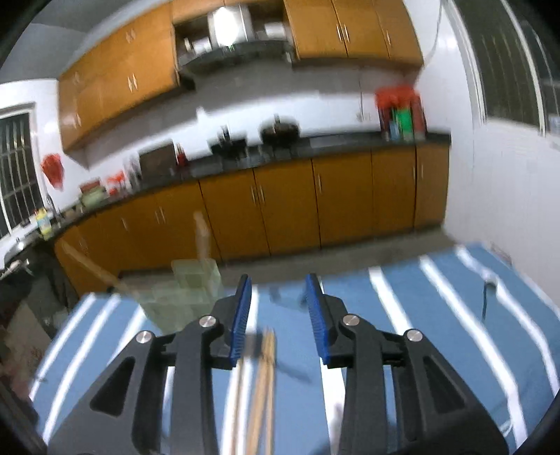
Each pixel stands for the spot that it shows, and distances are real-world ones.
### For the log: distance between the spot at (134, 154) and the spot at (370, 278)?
They're about 91.2 in apart.

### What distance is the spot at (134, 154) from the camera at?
69.0 in from the camera.

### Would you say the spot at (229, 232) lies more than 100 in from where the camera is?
No

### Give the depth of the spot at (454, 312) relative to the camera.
The spot at (454, 312) sits about 10.4 in away.

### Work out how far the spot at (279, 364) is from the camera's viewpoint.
About 10.7 in from the camera.

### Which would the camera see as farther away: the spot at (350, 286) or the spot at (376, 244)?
The spot at (376, 244) is the more distant one.

